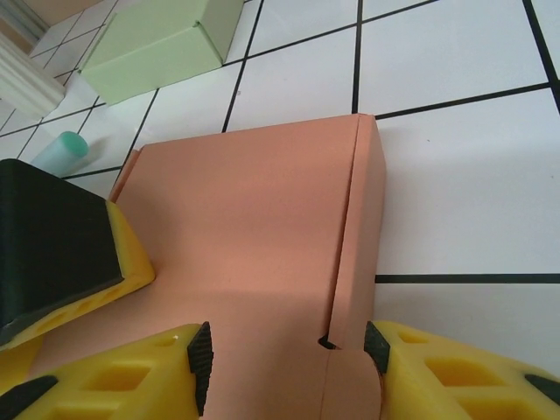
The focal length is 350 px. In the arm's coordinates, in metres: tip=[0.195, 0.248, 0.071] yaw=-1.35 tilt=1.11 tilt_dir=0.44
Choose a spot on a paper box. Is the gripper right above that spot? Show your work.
Paper box: pixel (254, 227)
Spot straight below the gripper: (320, 358)
Offset right in the picture: about -0.024 m
Offset up in the picture: about 0.056 m
Picture right, in the arm's axes = (cos(yaw), sin(yaw)) = (cos(-1.35), sin(-1.35)) = (0.219, -0.976)
Picture up, in the arm's axes = (-sin(yaw), cos(yaw)) = (0.976, 0.219)
Move = offset right * picture right + offset up * picture up = -0.024 * (0.219, -0.976) + 0.056 * (0.976, 0.219) = (0.049, 0.036) m
New position = tip + move = (0.195, 0.248) + (0.049, 0.036) = (0.244, 0.284) m
Distance to move = sqrt(0.049^2 + 0.036^2) = 0.061 m
Lined up (within 0.02 m)? 0.061 >= 0.02, so no
